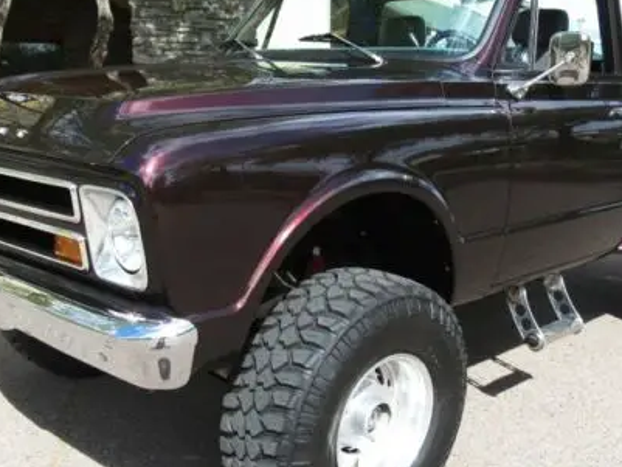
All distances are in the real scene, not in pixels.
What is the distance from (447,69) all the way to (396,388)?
1166 millimetres

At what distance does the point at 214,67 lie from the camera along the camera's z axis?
311 cm

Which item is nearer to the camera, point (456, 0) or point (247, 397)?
point (247, 397)

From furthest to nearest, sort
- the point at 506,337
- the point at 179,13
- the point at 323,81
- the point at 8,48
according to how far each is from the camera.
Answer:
the point at 8,48 → the point at 179,13 → the point at 506,337 → the point at 323,81

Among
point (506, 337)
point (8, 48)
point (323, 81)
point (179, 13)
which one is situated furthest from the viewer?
point (8, 48)

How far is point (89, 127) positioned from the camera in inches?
87.8

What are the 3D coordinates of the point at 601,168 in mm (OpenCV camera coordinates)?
(1259, -283, 3503)

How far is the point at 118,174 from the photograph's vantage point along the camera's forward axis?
2.08 m

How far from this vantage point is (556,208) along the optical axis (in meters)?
3.29

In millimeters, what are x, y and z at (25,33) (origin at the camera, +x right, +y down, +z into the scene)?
(-5691, -3990, 16549)

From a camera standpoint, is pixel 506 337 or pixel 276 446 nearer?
pixel 276 446

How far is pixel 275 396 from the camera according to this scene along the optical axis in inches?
89.0

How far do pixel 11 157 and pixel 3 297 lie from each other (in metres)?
0.42

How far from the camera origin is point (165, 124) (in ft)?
7.17

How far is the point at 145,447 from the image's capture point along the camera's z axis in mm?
3203

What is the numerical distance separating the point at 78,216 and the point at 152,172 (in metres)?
0.33

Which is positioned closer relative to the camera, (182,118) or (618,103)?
(182,118)

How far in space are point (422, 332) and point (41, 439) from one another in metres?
1.65

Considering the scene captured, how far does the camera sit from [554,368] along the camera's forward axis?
4100 millimetres

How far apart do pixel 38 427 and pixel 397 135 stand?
193cm

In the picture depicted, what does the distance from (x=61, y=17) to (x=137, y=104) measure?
1550cm

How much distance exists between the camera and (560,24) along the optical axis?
139 inches

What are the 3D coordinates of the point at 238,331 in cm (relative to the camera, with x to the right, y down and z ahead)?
(-20, 27, 226)
